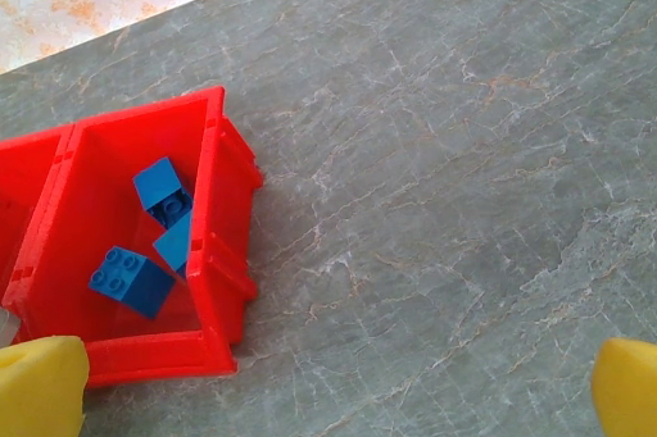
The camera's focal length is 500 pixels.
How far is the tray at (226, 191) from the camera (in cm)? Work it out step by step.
True span ≈ 18.5 cm
Edge pixels: (82, 120), (107, 384)
Apparent span = √((107 − 82)² + (384 − 120)²) = 265 px
Distance = focal length × true span / apparent span = 500 × 18.5 / 265 = 34.9 cm
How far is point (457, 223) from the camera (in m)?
0.326
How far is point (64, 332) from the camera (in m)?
0.312
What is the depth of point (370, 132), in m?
0.388
